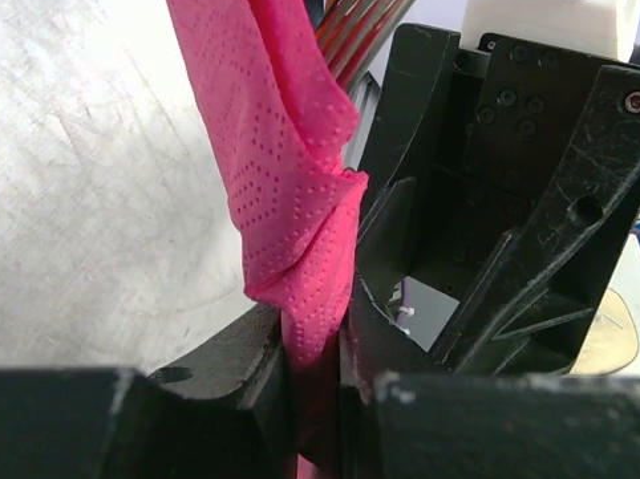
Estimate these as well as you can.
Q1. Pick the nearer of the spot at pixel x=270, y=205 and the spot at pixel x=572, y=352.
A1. The spot at pixel x=270, y=205.

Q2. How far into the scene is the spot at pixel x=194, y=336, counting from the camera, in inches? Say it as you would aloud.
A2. Thirteen inches.

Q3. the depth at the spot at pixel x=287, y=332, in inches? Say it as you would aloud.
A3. Four inches.

